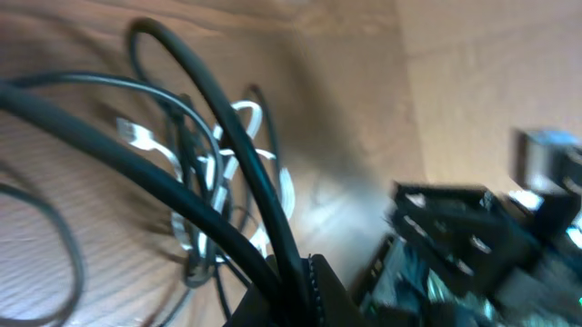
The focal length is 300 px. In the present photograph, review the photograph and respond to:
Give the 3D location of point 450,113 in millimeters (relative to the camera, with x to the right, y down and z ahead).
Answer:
(420, -134, 784)

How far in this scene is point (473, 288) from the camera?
0.201 m

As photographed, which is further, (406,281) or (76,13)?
(406,281)

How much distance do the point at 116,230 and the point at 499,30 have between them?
831 millimetres

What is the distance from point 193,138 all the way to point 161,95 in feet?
0.133

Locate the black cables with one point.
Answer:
(231, 144)

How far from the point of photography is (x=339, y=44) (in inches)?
18.89

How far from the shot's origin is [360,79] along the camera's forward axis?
0.535 m

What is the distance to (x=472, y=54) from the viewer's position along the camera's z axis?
711 mm

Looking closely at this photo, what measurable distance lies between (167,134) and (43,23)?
0.315 ft

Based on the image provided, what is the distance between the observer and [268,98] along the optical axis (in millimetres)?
327

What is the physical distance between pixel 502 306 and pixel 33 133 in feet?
0.999

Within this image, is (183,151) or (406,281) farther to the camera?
(406,281)

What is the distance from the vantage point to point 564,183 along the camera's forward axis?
0.621 feet

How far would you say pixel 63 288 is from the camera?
169 mm

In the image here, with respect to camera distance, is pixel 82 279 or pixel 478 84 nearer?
pixel 82 279

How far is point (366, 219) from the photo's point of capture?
1.685 ft

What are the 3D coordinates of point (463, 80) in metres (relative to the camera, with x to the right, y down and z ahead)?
(0.430, -0.212, 0.741)
